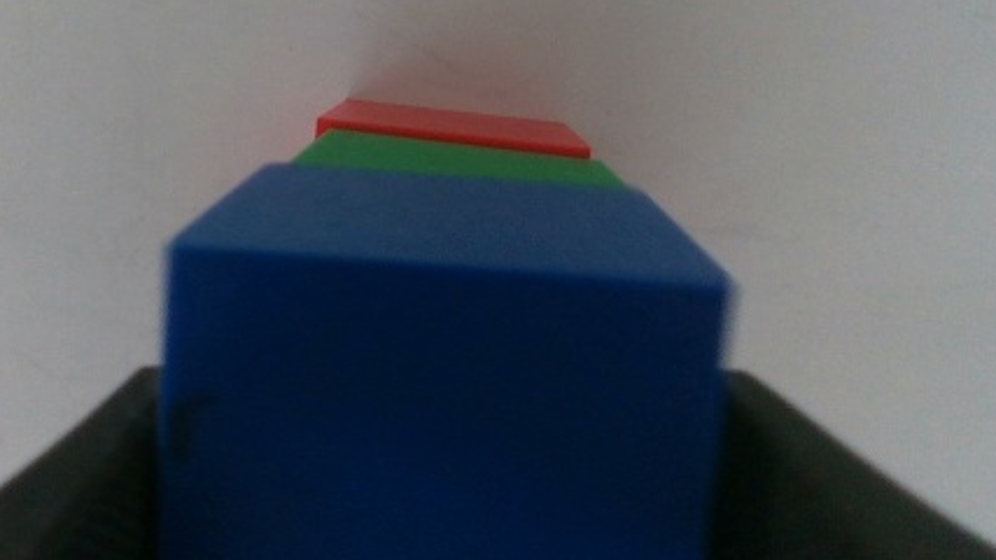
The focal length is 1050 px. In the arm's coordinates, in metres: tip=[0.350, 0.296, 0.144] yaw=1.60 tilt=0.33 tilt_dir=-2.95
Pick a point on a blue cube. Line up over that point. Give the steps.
Blue cube: at (449, 376)
Where the gripper would land: (427, 455)
Error right in the picture ≈ 0.001 m
Error up in the picture ≈ 0.014 m
Picture right, in the arm's axes = (cos(yaw), sin(yaw)) = (cos(1.60), sin(1.60)) = (-0.029, 1.000)
Picture up, in the arm's axes = (-sin(yaw), cos(yaw)) = (-1.000, -0.029)
Move = error right × picture right + error up × picture up = 0.001 × (-0.029, 1.000) + 0.014 × (-1.000, -0.029) = (-0.014, 0.001) m
New position = tip + move = (0.350, 0.296) + (-0.014, 0.001) = (0.336, 0.297) m
Distance to move = √((-0.014)² + 0.001²) = 0.014 m
Lined up to begin with (within 0.02 m)? 0.014 < 0.02, so yes
